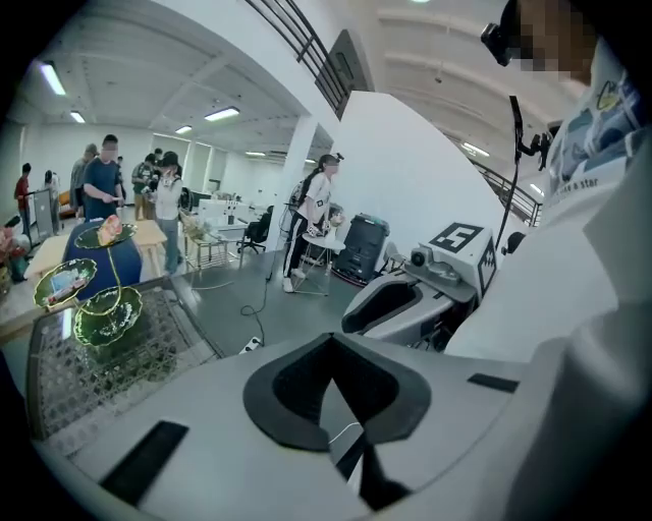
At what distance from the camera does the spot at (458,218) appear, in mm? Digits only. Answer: 2249
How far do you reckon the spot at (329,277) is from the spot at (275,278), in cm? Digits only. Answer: 84.6
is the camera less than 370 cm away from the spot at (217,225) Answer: Yes
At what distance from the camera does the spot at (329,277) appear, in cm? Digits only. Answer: 239.1
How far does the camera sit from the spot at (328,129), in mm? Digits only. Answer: 2411
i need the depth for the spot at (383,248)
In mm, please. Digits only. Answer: 2491
